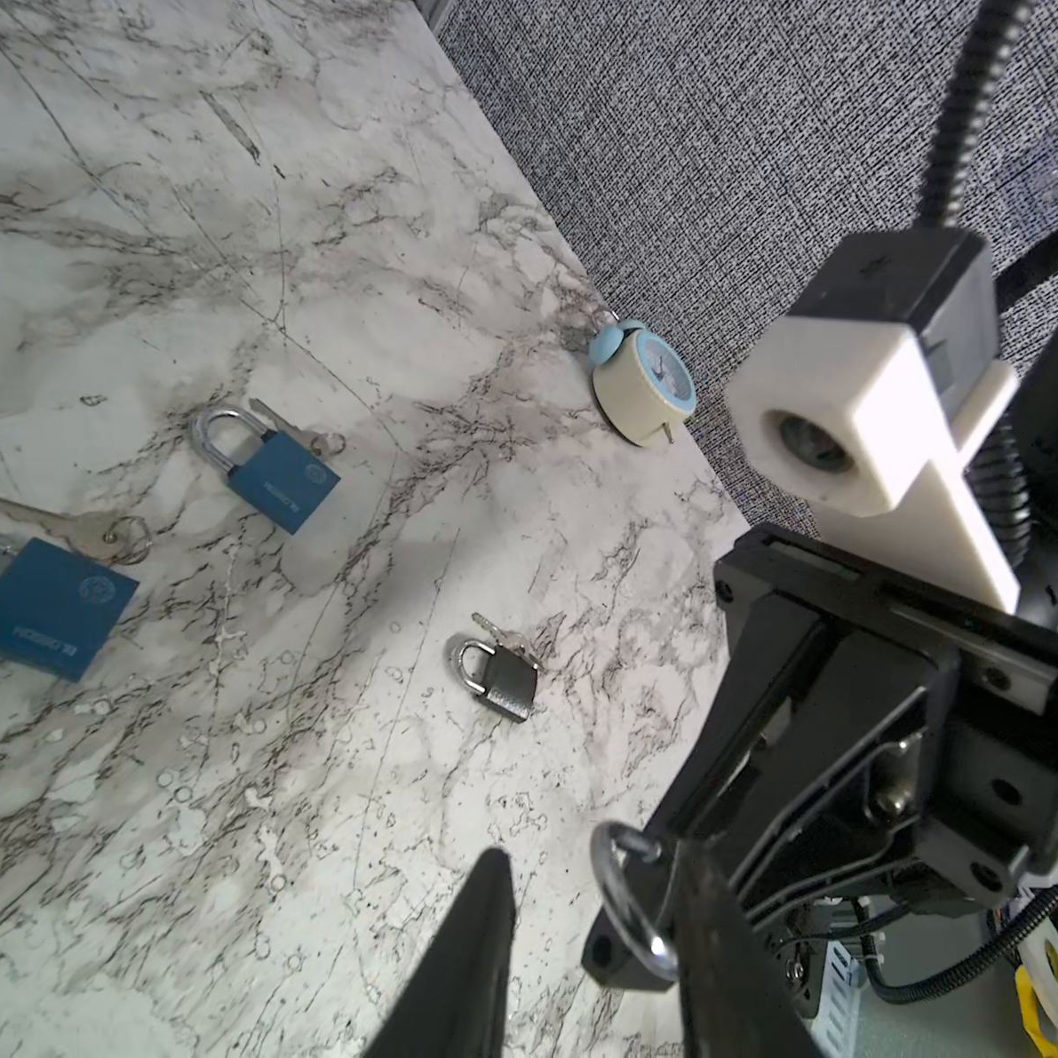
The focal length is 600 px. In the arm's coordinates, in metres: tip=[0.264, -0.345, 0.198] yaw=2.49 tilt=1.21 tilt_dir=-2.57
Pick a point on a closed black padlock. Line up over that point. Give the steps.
Closed black padlock: at (505, 683)
Spot straight below the gripper: (220, 941)
Gap right in the image ≈ 0.102 m
Gap up in the image ≈ 0.112 m
Image right, in the arm's axes = (cos(yaw), sin(yaw)) = (cos(2.49), sin(2.49)) = (-0.795, 0.606)
Image up, in the arm's axes = (-sin(yaw), cos(yaw)) = (-0.606, -0.795)
Move = gap right · image right + gap up · image up = 0.102 · (-0.795, 0.606) + 0.112 · (-0.606, -0.795) = (-0.149, -0.027) m
Target = tip + move = (0.264, -0.345) + (-0.149, -0.027) = (0.115, -0.372) m
Distance to move = √((-0.149)² + (-0.027)²) = 0.151 m
Lined up already (within 0.02 m)? 0.151 ≥ 0.02, so no
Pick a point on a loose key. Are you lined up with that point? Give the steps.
Loose key: at (69, 528)
Spot straight below the gripper: (220, 941)
Gap right in the image ≈ -0.092 m
Gap up in the image ≈ 0.121 m
Image right, in the arm's axes = (cos(yaw), sin(yaw)) = (cos(2.49), sin(2.49)) = (-0.795, 0.606)
Image up, in the arm's axes = (-sin(yaw), cos(yaw)) = (-0.606, -0.795)
Move = gap right · image right + gap up · image up = -0.092 · (-0.795, 0.606) + 0.121 · (-0.606, -0.795) = (0.000, -0.152) m
Target = tip + move = (0.264, -0.345) + (0.000, -0.152) = (0.264, -0.497) m
Distance to move = √(0.000² + (-0.152)²) = 0.152 m
Lined up (within 0.02 m)? 0.152 ≥ 0.02, so no
